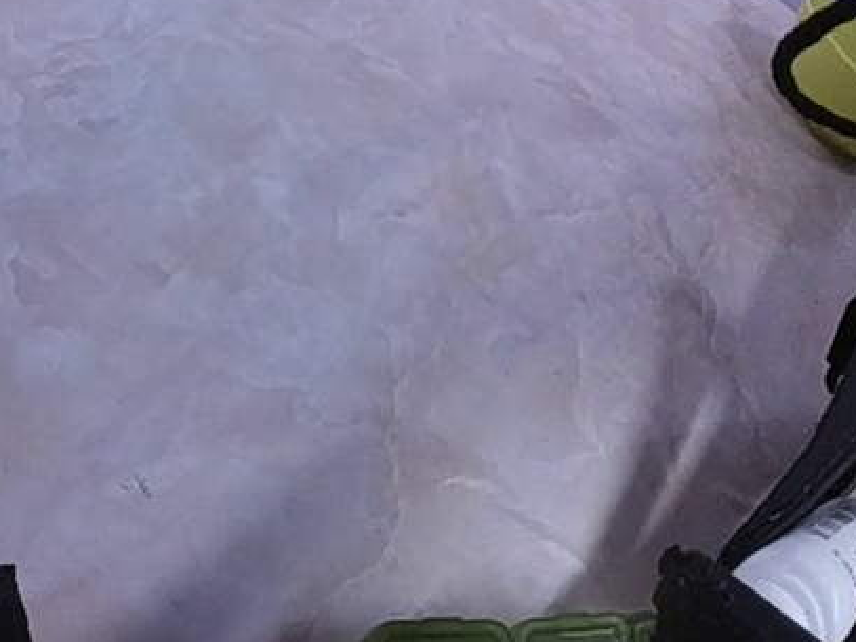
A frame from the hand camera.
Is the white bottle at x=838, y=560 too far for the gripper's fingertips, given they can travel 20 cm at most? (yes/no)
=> No.
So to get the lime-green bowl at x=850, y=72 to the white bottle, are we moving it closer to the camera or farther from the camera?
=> Closer.
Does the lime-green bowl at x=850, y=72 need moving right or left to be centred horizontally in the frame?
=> Left.
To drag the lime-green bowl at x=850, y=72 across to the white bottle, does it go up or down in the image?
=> Down.
